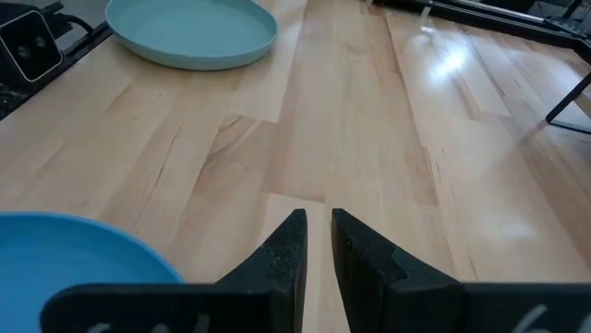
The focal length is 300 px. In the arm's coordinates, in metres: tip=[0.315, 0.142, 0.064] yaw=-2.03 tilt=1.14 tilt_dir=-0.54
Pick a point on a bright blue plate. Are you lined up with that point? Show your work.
Bright blue plate: at (65, 251)
Going straight down, the gripper lands at: (288, 302)
Error right in the picture ≈ -0.115 m
Error up in the picture ≈ 0.010 m
Picture right, in the arm's axes = (cos(yaw), sin(yaw)) = (cos(-2.03), sin(-2.03)) = (-0.443, -0.896)
Picture up, in the arm's axes = (-sin(yaw), cos(yaw)) = (0.896, -0.443)
Move = error right × picture right + error up × picture up = -0.115 × (-0.443, -0.896) + 0.010 × (0.896, -0.443) = (0.060, 0.099) m
New position = tip + move = (0.315, 0.142) + (0.060, 0.099) = (0.375, 0.241) m
Distance to move = √(0.060² + 0.099²) = 0.116 m
Lined up (within 0.02 m)? 0.116 ≥ 0.02, so no
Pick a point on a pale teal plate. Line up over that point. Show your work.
Pale teal plate: at (199, 35)
Going straight down, the gripper lands at: (288, 302)
Error right in the picture ≈ -0.112 m
Error up in the picture ≈ 0.287 m
Picture right, in the arm's axes = (cos(yaw), sin(yaw)) = (cos(-2.03), sin(-2.03)) = (-0.443, -0.896)
Picture up, in the arm's axes = (-sin(yaw), cos(yaw)) = (0.896, -0.443)
Move = error right × picture right + error up × picture up = -0.112 × (-0.443, -0.896) + 0.287 × (0.896, -0.443) = (0.307, -0.027) m
New position = tip + move = (0.315, 0.142) + (0.307, -0.027) = (0.622, 0.115) m
Distance to move = √(0.307² + (-0.027)²) = 0.308 m
Lined up already (within 0.02 m)? 0.308 ≥ 0.02, so no
